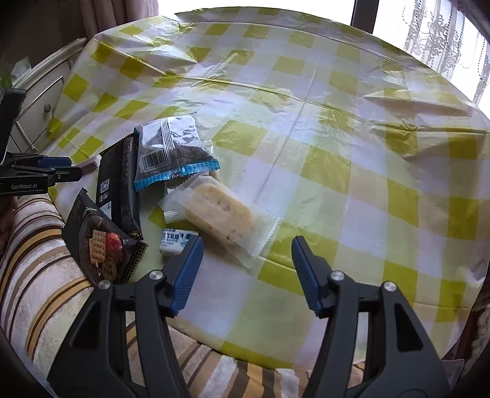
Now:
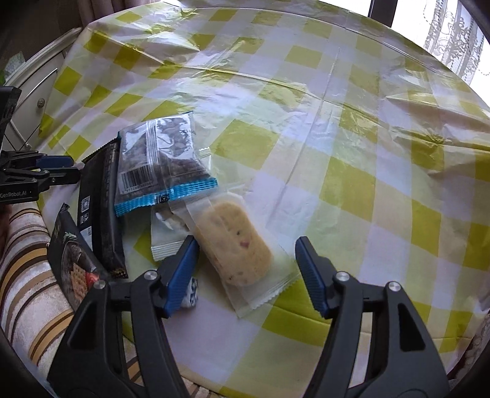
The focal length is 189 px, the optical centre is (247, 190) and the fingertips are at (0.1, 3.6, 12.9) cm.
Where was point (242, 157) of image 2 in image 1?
[236, 147]
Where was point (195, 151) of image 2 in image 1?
[201, 141]
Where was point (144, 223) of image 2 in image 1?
[156, 198]
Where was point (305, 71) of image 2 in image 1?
[290, 78]
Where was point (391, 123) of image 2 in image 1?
[367, 117]
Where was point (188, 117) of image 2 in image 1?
[193, 117]
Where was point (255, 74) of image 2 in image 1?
[247, 83]
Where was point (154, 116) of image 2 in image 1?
[164, 116]
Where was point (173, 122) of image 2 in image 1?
[181, 119]
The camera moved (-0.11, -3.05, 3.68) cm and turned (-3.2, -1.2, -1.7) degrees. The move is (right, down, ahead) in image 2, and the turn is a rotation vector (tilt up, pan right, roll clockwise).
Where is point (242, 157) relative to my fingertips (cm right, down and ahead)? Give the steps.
Match in image 1: (236, 147)
Lens distortion: small
Corrected for the turn = (236, 147) rotated by (3.2, 1.2, 1.7) degrees = (241, 136)
Shift in y = 136 - 157 = -21 px
Pixels from centre = 136 - 190 = -54 px
Depth = (focal length * move down - pixels from centre * move ahead) / shift = (189 * (-3.05) - (-54) * 3.68) / (-21) = (-576.45 - (-198.72)) / (-21) = -377.73 / (-21) = 18.0 cm
Right of the camera = (x - centre x) * depth / focal length = (242 - 247) * 18.0 / 189 = -0.5 cm
Down from the camera = (y - centre y) * depth / focal length = (157 - 190) * 18.0 / 189 = -3.1 cm
Offset = (right, down, depth) - fingertips = (-0.5, -3.1, 18.0) - (0.1, 3.6, 12.9) = (-0.6, -6.7, 5.1) cm
Between the fingers? no
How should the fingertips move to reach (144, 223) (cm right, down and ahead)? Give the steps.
Match in image 1: (156, 198)
Lens distortion: too large to triangulate
Depth by eye ~ 13.7 cm
Right of the camera ~ -8.5 cm
Down from the camera ~ 2.6 cm
Offset = (right, down, depth) - fingertips = (-8.5, 2.6, 13.7) - (0.1, 3.6, 12.9) = (-8.6, -1.0, 0.8) cm
Between the fingers? no
